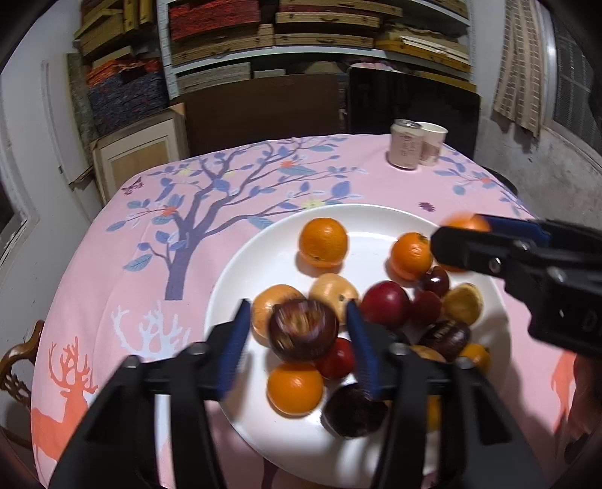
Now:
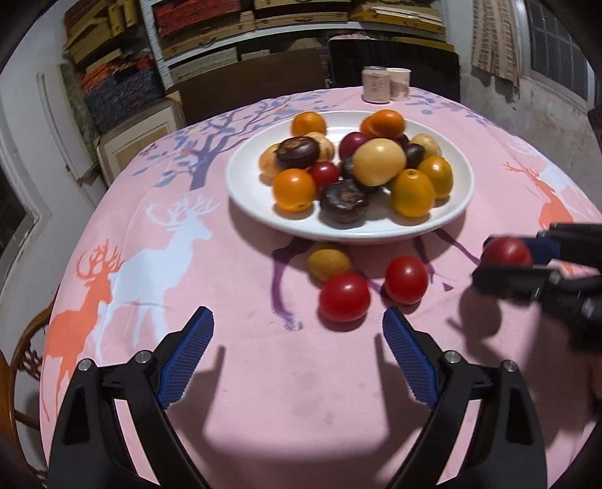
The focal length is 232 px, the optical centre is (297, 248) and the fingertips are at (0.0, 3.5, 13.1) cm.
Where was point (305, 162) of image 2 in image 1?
[315, 348]
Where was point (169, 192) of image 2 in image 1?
[142, 289]
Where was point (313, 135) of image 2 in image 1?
[328, 287]
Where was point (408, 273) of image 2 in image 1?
out of view
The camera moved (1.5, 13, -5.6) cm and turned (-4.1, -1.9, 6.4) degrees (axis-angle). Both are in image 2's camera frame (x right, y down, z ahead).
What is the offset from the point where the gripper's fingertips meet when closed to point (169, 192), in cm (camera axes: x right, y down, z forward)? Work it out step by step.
Match in image 1: (142, 289)
Lens distortion: too large to triangulate
Estimated depth ≈ 28.6 cm
Right of the camera ≈ -18.1 cm
Down from the camera ≈ -7.9 cm
Offset = (right, down, depth) - fingertips = (-18.1, -7.9, 28.6) - (0.0, 3.5, 13.1) = (-18.1, -11.4, 15.5) cm
Would closing now pinch that exact spot? no
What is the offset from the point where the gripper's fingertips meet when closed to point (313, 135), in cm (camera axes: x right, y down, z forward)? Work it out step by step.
Match in image 1: (328, 287)
Lens distortion: too large to triangulate
Estimated depth ≈ 22.7 cm
Right of the camera ≈ 1.7 cm
Down from the camera ≈ -12.0 cm
Offset = (right, down, depth) - fingertips = (1.7, -12.0, 22.7) - (0.0, 3.5, 13.1) = (1.7, -15.5, 9.6) cm
Would closing now pinch that exact spot? no
